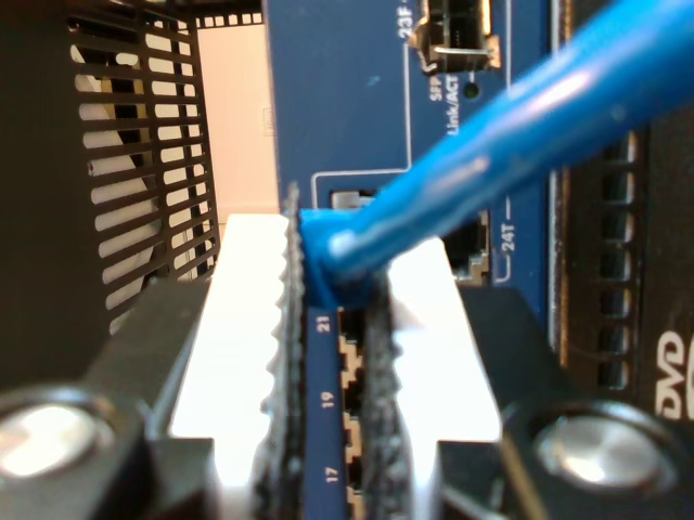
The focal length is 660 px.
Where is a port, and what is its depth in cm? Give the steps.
Pixel: (453, 40)
Endpoints: (411, 38), (492, 32)
Span in pixels = sqrt((492 - 411)^2 + (38 - 32)^2) = 81 px
Physical span: about 1.2 cm
Distance from the camera = focal length * physical span / span in pixels = 660 * 1.2 / 81 = 9.8 cm
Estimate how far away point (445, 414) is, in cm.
6.9
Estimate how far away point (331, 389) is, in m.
0.116
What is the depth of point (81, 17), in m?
0.336
